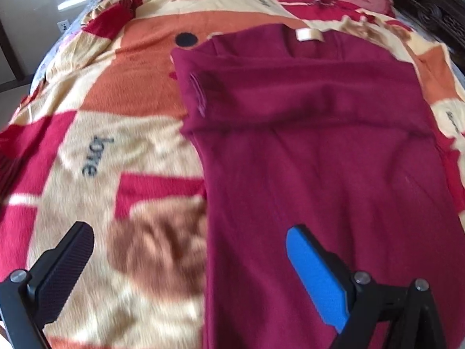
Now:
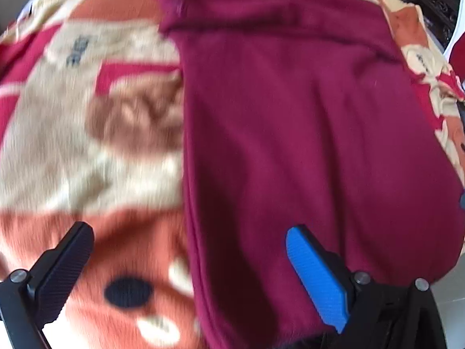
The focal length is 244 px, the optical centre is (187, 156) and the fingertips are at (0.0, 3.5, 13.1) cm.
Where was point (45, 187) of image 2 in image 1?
[73, 316]
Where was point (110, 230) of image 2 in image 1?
out of view
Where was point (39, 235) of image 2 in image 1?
out of view
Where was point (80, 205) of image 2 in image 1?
[108, 340]
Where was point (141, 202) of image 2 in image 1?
[164, 346]
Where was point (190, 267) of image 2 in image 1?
out of view
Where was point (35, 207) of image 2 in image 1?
[66, 335]
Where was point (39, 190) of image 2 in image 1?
[68, 318]
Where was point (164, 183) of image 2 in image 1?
[186, 328]
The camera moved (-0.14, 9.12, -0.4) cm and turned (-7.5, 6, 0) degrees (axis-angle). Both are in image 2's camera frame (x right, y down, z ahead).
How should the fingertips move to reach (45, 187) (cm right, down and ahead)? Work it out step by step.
Match in image 1: (73, 316)
Lens distortion: too large to triangulate
Estimated depth ≈ 16.7 cm
Right of the camera ≈ -11.2 cm
Down from the camera ≈ 2.4 cm
Offset = (right, down, depth) - fingertips = (-11.2, 2.4, 16.7) - (0.0, 3.5, 13.1) = (-11.2, -1.1, 3.6) cm
Would the fingertips close on that exact spot? no
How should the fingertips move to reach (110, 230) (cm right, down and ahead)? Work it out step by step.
Match in image 1: out of view, so can't triangulate
Estimated depth ≈ 14.6 cm
Right of the camera ≈ -4.9 cm
Down from the camera ≈ 4.8 cm
Offset = (right, down, depth) - fingertips = (-4.9, 4.8, 14.6) - (0.0, 3.5, 13.1) = (-4.9, 1.3, 1.5) cm
Would the fingertips close on that exact spot? maybe
